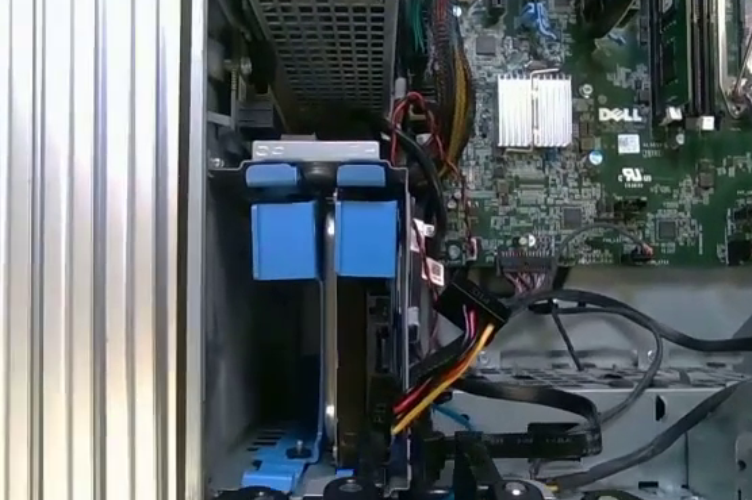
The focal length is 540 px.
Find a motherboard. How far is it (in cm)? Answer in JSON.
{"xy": [683, 149], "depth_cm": 32.8}
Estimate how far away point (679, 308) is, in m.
0.34
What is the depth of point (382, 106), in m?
0.29
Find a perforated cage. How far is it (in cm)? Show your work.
Pixel: (332, 35)
Opposite edges: (275, 50), (394, 50)
Apparent size = 394 - 275 = 119 px
Physical size ≈ 5.0 cm
Distance = focal length * physical size / apparent size = 540 * 5.0 / 119 = 22.7 cm
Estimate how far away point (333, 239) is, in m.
0.19
